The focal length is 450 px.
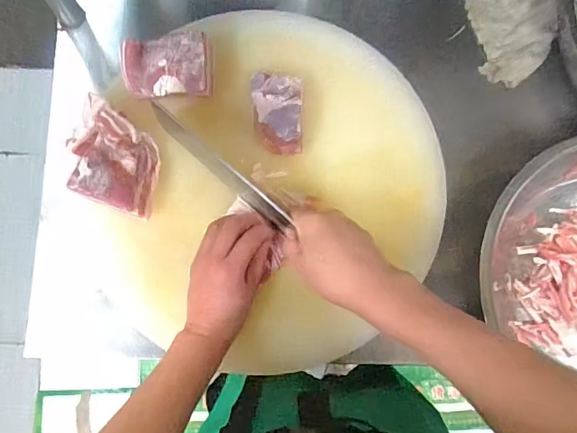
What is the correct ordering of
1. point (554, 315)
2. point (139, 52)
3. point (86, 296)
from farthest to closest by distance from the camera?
point (86, 296) → point (554, 315) → point (139, 52)

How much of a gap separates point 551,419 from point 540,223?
39.2 centimetres

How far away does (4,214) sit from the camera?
143.2 cm

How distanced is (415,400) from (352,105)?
0.385 metres

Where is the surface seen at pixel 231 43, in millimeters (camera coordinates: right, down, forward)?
(-74, -223, 576)

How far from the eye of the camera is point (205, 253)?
0.489 m

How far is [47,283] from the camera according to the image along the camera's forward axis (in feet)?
4.457

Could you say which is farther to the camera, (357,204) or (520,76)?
(520,76)

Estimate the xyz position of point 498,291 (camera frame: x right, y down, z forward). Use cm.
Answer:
(28.4, 10.1, 63.2)

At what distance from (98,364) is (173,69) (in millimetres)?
1172

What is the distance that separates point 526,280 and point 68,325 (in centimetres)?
127.9

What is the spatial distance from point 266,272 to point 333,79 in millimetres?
263

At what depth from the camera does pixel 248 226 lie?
19.64 inches

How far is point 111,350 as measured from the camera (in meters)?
1.392

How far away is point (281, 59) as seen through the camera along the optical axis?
586 millimetres

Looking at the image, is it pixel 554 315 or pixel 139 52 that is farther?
pixel 554 315

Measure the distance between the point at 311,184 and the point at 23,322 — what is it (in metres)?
1.290

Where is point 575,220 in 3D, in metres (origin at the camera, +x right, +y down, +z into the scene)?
(0.401, 0.005, 0.660)

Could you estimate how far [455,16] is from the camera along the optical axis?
2.298ft

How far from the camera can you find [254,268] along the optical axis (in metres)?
0.501

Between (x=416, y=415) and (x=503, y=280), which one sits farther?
(x=503, y=280)

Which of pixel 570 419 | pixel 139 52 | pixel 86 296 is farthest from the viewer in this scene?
pixel 86 296

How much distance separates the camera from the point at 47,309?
4.444 feet
